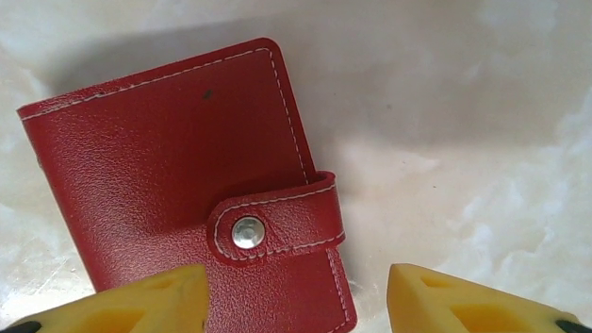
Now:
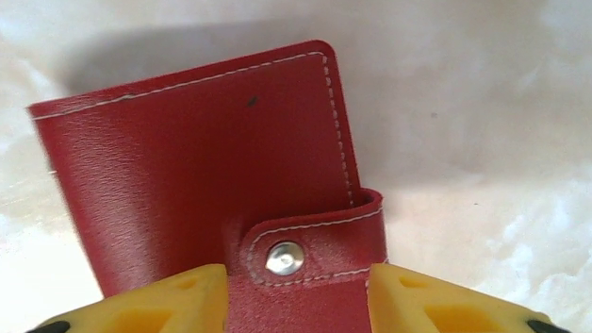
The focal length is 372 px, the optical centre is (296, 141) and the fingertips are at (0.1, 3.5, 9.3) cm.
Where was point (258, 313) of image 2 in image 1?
[229, 287]
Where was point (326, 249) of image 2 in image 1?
[285, 223]
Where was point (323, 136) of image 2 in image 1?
[276, 122]
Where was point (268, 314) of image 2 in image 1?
[237, 287]
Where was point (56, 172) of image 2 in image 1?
[42, 164]
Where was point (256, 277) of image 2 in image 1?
[223, 252]
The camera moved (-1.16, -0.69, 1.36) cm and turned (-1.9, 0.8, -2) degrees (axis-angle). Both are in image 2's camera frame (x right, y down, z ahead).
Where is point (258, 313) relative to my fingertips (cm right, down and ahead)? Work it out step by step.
Match in image 1: (229, 287)
Lens distortion: small
Corrected for the turn = (229, 287) rotated by (1.9, -0.8, 2) degrees = (220, 271)
Shift in y = 271 − 313 = -42 px
Pixels from centre = 271 − 141 = 130 px
Depth = (focal length × move down − pixels from centre × move ahead) ÷ shift = (372 × (-0.69) − 130 × 1.36) ÷ (-42) = (-256.68 − 176.8) ÷ (-42) = -433.48 ÷ (-42) = 10.3 cm
Right of the camera = (x − centre x) × depth ÷ focal length = (258 − 296) × 10.3 ÷ 372 = -1.1 cm
Down from the camera = (y − centre y) × depth ÷ focal length = (313 − 141) × 10.3 ÷ 372 = 4.8 cm
Offset = (right, down, depth) − fingertips = (-1.1, 4.8, 10.3) − (0.1, 3.5, 9.3) = (-1.2, 1.3, 1.0) cm
Would closing now pinch that exact spot? maybe
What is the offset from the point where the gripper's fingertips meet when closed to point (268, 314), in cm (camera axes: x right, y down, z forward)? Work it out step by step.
Match in image 1: (237, 287)
Lens distortion: small
Corrected for the turn = (237, 287) rotated by (1.9, -0.8, 2) degrees = (228, 271)
Shift in y = 271 − 314 = -43 px
Pixels from centre = 271 − 141 = 130 px
Depth = (focal length × move down − pixels from centre × move ahead) ÷ shift = (372 × (-0.69) − 130 × 1.36) ÷ (-43) = (-256.68 − 176.8) ÷ (-43) = -433.48 ÷ (-43) = 10.1 cm
Right of the camera = (x − centre x) × depth ÷ focal length = (268 − 296) × 10.1 ÷ 372 = -0.8 cm
Down from the camera = (y − centre y) × depth ÷ focal length = (314 − 141) × 10.1 ÷ 372 = 4.7 cm
Offset = (right, down, depth) − fingertips = (-0.8, 4.7, 10.1) − (0.1, 3.5, 9.3) = (-0.9, 1.2, 0.8) cm
Would closing now pinch that exact spot? maybe
